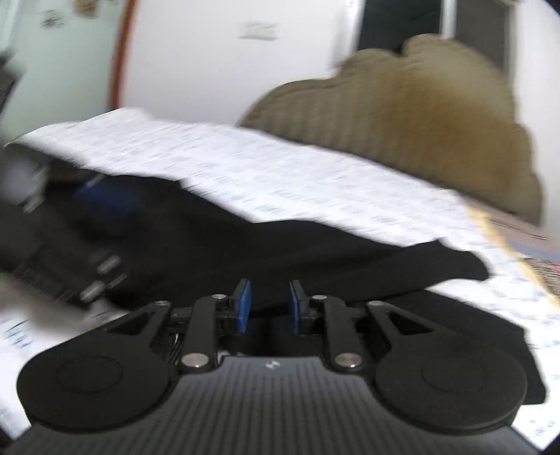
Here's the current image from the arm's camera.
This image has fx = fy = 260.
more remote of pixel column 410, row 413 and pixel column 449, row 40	Pixel column 449, row 40
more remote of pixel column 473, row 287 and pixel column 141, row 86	Pixel column 141, row 86
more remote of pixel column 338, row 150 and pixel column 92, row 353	Pixel column 338, row 150
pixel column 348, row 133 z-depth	1.082 metres
